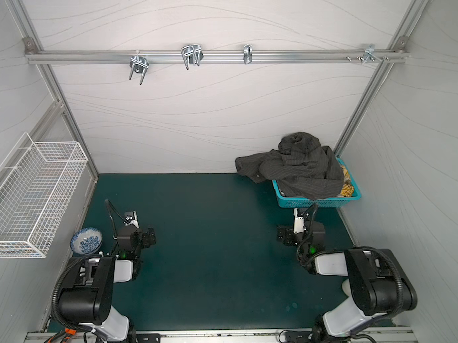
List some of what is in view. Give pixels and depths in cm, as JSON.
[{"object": "blue white ceramic bowl", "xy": [86, 241], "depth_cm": 98.0}, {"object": "white wire basket", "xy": [20, 211], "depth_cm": 69.8}]
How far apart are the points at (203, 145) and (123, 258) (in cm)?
63.4
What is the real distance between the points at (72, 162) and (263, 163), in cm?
80.5
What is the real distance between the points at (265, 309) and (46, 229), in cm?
71.1
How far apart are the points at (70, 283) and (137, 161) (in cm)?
83.0
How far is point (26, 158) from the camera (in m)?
0.74
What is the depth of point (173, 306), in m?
0.84
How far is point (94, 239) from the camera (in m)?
0.98
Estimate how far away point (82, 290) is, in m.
0.47
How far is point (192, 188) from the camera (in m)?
1.21
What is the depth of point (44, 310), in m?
0.86
